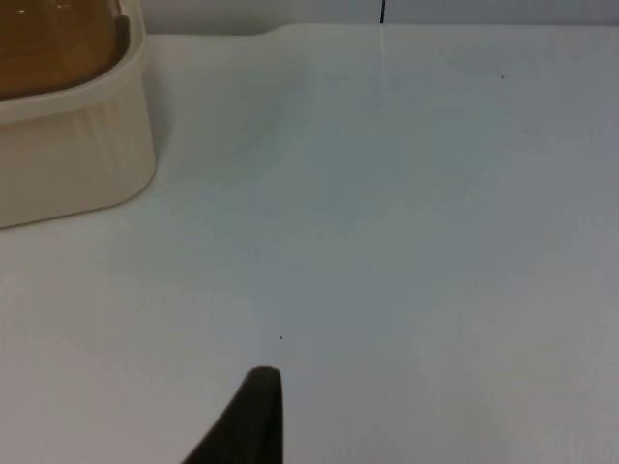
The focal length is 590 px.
Q: Looking at this photo, what's the depth of the box near (68, 145) (cm)?
A: 45.7 cm.
Q: Looking at this photo, what's the depth of pixel (104, 68) (cm)?
A: 44.2 cm.
Q: Looking at this photo, what's the depth of pixel (574, 382) (cm)?
A: 42.0 cm.
Q: Looking at this photo, what's the depth of pixel (85, 304) (cm)?
A: 46.4 cm.
Q: Looking at this photo, what's the depth of pixel (222, 14) (cm)?
A: 73.6 cm.
